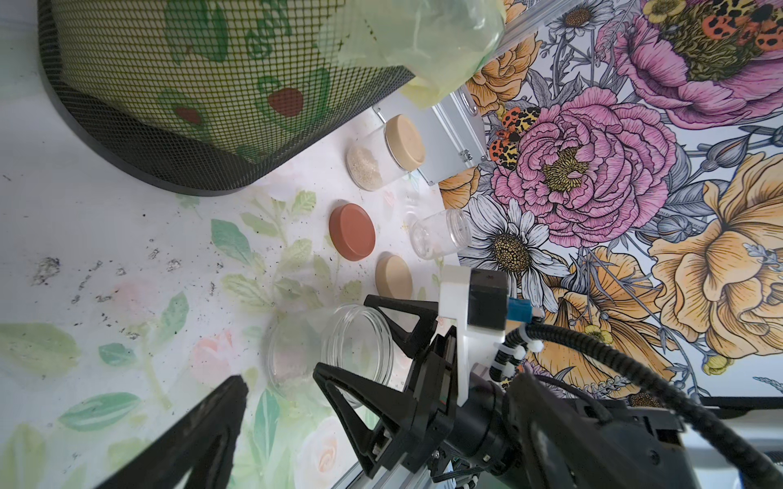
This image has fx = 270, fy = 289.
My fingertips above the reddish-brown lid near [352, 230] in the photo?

no

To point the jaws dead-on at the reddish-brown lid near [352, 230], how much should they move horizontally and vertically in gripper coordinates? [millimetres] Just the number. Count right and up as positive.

[-46, -87]

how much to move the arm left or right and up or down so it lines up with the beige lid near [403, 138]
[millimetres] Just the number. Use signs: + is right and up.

[32, 24]

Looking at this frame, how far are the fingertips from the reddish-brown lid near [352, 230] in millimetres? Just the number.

320

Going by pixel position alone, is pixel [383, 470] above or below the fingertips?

below

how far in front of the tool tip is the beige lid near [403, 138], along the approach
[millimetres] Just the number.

379

